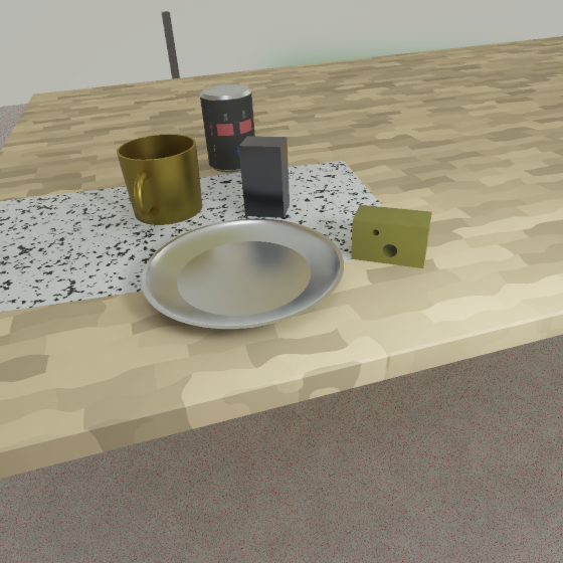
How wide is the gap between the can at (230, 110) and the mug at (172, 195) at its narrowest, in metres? 0.085 m
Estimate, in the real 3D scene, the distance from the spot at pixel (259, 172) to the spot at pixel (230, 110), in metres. 0.161 m
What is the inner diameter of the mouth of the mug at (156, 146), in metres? 0.089 m
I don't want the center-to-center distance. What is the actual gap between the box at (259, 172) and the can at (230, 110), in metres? 0.115 m
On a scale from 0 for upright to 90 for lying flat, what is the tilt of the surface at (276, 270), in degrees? 90°
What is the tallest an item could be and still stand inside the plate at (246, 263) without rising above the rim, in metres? 0.012 m
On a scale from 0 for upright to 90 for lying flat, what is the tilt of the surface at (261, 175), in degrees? 0°
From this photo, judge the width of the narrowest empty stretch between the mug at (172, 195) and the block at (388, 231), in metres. 0.208 m
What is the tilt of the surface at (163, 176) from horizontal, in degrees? 88°
